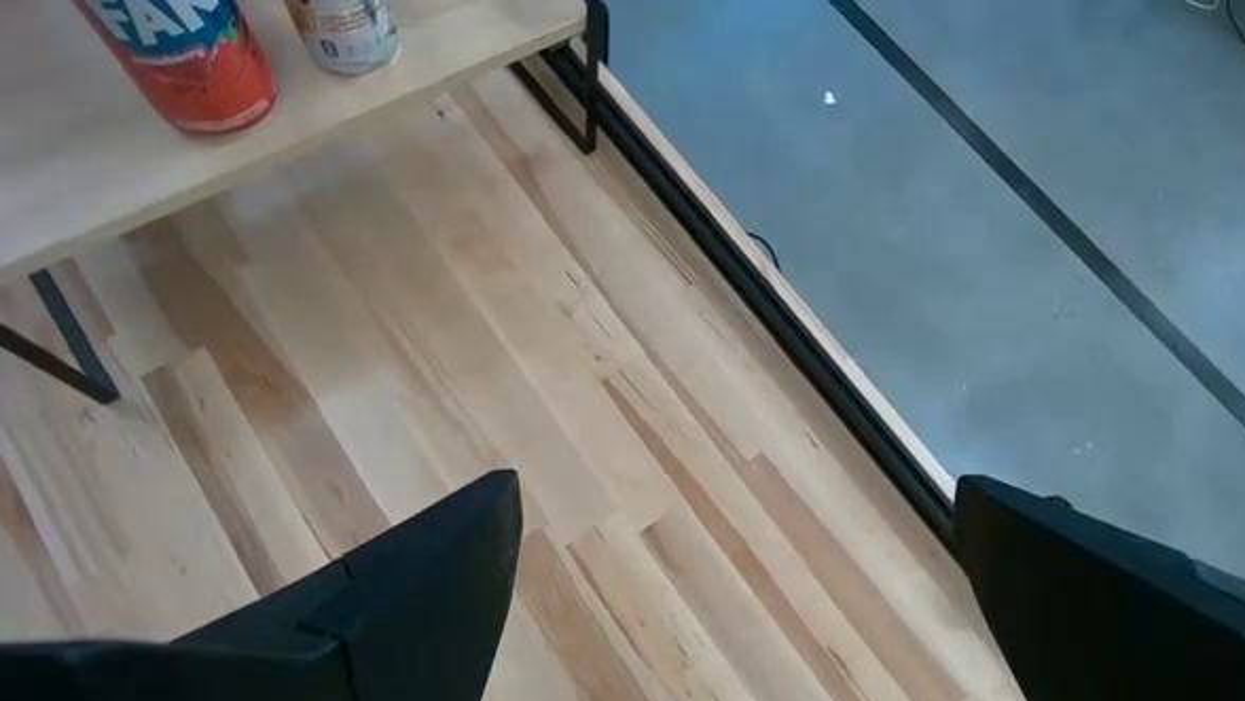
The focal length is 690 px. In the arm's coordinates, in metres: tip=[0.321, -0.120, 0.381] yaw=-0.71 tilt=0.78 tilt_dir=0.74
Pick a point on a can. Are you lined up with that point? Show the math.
Can: at (185, 49)
Going straight down, the gripper lands at: (636, 642)
Gap right in the image: about -0.248 m
Gap up in the image: about 0.261 m
Image right, in the arm's axes = (cos(yaw), sin(yaw)) = (cos(-0.71), sin(-0.71)) = (0.758, -0.652)
Image up, in the arm's axes = (-sin(yaw), cos(yaw)) = (0.652, 0.758)
Move = gap right * image right + gap up * image up = -0.248 * (0.758, -0.652) + 0.261 * (0.652, 0.758) = (-0.018, 0.360) m
Target = tip + move = (0.321, -0.120) + (-0.018, 0.360) = (0.303, 0.240) m
Length of the move = sqrt((-0.018)^2 + 0.360^2) = 0.360 m
Lined up (within 0.02 m)? 0.360 >= 0.02, so no
